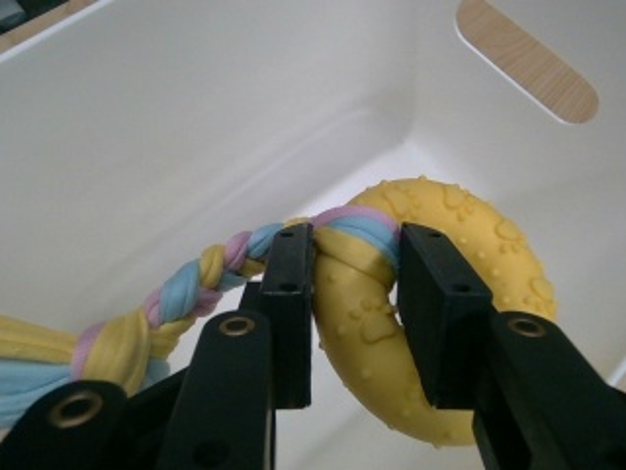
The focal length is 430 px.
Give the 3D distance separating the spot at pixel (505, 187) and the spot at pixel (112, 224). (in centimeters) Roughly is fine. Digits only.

23

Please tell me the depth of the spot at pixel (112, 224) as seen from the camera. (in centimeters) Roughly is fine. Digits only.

22

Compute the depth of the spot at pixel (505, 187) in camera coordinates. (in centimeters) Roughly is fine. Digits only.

26

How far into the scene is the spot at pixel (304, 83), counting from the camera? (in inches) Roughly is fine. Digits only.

10

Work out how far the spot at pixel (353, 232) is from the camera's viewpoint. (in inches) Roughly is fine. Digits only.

4

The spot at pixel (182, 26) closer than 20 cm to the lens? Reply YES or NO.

YES.

